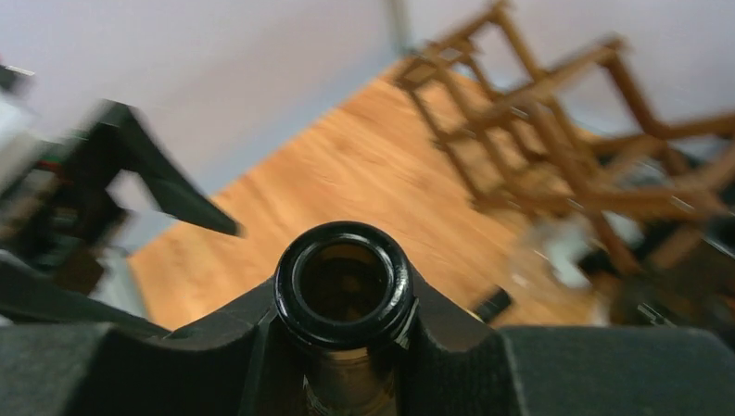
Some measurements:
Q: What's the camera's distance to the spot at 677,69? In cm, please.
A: Roughly 49.0 centimetres from the viewpoint.
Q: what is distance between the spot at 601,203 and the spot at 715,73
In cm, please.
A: Roughly 27.5 centimetres in a straight line.
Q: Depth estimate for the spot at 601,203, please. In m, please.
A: It's about 0.352 metres away.
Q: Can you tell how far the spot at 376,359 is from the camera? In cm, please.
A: 9.4 centimetres from the camera.
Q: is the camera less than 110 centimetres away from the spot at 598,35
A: Yes
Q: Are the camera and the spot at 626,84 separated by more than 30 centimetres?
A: Yes
